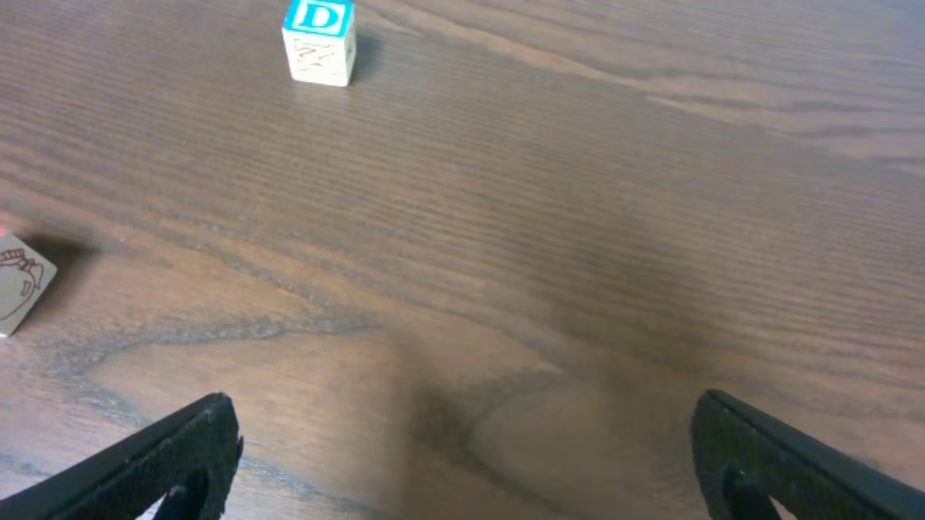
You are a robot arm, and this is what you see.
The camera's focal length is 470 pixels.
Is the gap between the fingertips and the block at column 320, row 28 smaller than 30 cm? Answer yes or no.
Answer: yes
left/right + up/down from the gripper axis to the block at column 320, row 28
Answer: 6.7 cm left / 7.9 cm up
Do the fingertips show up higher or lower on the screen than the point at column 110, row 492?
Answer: higher
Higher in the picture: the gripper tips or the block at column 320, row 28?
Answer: the block at column 320, row 28
